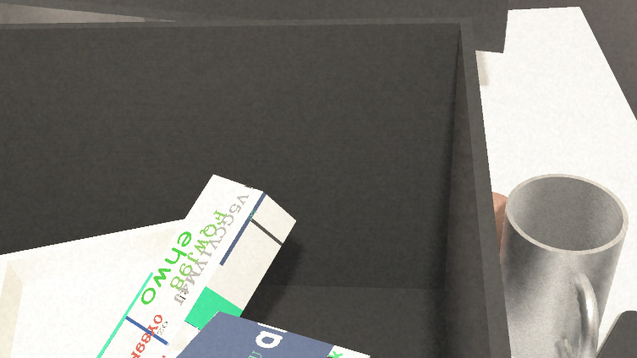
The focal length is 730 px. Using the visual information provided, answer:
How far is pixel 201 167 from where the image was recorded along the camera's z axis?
47.6 centimetres

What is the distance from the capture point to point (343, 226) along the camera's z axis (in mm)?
499

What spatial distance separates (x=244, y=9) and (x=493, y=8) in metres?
0.226

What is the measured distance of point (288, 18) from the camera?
0.666 meters

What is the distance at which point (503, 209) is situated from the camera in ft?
1.663

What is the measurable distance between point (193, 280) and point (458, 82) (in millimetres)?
177

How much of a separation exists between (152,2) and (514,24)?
1.303ft

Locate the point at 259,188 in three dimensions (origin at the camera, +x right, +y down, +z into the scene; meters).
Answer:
(-0.039, 0.006, 0.483)

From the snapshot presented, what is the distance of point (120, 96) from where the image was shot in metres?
0.445

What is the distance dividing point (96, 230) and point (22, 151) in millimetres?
78

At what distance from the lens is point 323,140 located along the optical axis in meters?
0.452

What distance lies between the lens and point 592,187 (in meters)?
0.449

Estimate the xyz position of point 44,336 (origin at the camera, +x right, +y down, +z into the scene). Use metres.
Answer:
(-0.153, 0.088, 0.410)

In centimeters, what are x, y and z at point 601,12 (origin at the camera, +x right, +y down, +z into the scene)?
(96.7, -57.0, 247.7)

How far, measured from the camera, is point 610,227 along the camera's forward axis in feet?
1.466

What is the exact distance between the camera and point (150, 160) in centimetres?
47.7

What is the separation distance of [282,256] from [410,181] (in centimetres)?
11.6
